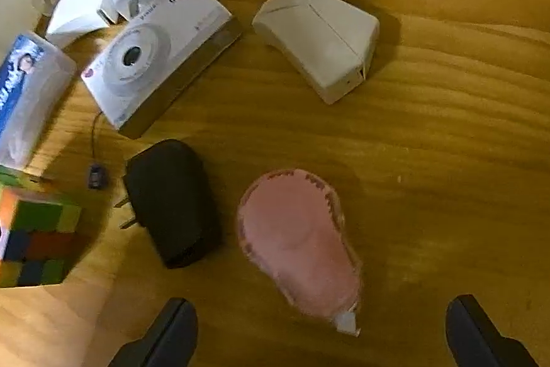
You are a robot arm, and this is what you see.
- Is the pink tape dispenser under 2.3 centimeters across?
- No.
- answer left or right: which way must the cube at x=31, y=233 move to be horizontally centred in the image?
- Right.
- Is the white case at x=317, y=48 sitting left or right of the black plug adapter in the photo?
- Right.
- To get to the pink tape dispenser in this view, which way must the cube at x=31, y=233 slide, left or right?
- Right.
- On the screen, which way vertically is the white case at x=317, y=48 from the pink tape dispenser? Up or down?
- Up.
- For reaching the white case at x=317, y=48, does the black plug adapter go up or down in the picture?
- Up.
